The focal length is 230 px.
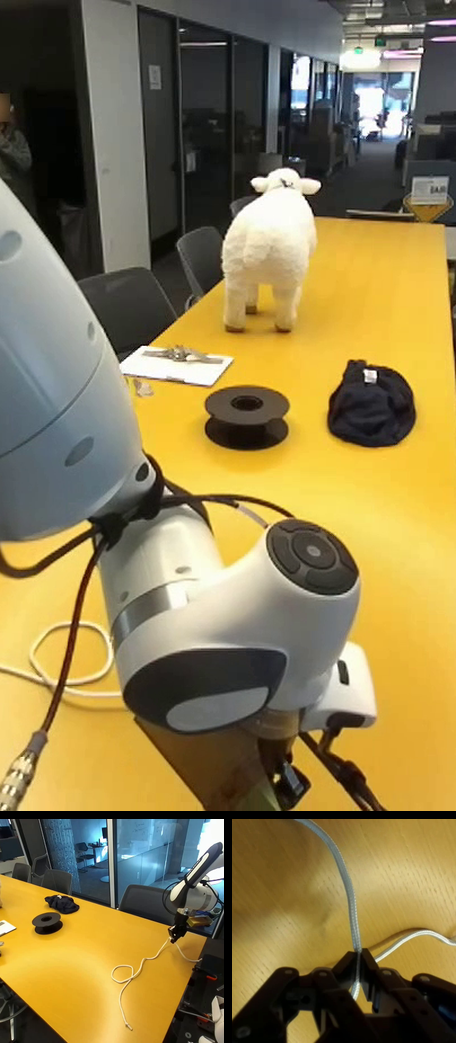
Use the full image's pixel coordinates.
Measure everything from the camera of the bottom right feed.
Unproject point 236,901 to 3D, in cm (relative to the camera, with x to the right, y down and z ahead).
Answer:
(-9.4, -2.6, 19.0)

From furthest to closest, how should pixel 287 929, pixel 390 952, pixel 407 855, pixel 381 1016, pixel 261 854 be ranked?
pixel 390 952, pixel 407 855, pixel 287 929, pixel 261 854, pixel 381 1016

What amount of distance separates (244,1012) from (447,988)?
0.312ft

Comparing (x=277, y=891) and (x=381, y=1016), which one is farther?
(x=277, y=891)

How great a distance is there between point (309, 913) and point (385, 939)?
0.302 ft

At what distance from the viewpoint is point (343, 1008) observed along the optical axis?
92mm

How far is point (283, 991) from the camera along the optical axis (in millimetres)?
108

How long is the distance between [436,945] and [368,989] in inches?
6.69

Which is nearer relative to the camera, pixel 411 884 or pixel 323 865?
pixel 323 865

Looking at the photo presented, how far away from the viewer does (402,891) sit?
24.5 cm

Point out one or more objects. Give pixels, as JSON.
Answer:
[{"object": "white braided rope", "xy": [350, 890]}]

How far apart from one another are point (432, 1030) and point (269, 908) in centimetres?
16.4

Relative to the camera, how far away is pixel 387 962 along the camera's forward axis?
0.268 m

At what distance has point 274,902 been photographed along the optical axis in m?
0.202

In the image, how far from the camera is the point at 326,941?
9.17 inches

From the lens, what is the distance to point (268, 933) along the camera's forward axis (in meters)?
0.208

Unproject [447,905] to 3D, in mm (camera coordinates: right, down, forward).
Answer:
(113, -29, 270)

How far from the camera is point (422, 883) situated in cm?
25.0
